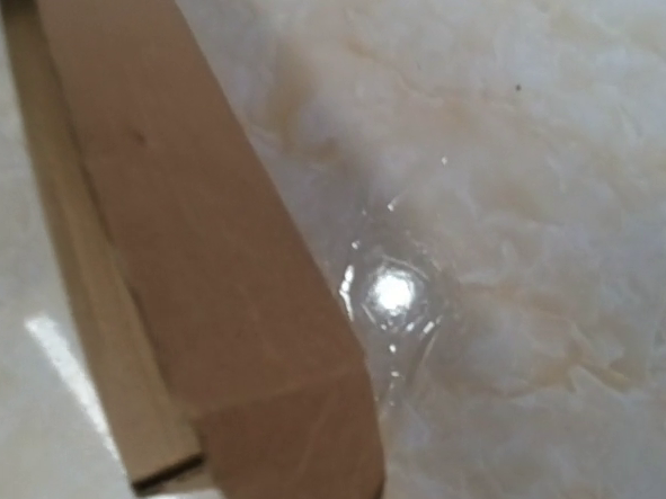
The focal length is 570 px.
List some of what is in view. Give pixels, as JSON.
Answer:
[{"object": "box", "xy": [202, 250]}]

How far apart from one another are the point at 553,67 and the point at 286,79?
0.125 m

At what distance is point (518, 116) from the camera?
0.243 metres

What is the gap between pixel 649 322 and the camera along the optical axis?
0.207 m

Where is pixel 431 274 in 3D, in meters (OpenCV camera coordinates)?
(0.038, 0.010, 0.222)

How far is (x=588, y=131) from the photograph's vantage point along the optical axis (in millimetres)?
238

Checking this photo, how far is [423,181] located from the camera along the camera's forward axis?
236 mm

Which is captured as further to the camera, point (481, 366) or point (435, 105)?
point (435, 105)

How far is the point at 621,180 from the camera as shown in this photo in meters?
0.229

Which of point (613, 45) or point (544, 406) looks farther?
point (613, 45)

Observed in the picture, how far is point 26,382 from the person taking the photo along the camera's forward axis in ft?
0.719

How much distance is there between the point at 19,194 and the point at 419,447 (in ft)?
0.693

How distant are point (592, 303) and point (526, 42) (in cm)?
12.8

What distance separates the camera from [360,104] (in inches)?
9.94

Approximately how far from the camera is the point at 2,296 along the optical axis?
23.4 centimetres

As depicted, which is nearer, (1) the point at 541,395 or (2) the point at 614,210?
(1) the point at 541,395

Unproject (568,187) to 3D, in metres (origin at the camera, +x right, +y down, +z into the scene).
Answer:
(0.099, -0.026, 0.230)

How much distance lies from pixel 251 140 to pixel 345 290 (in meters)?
0.081
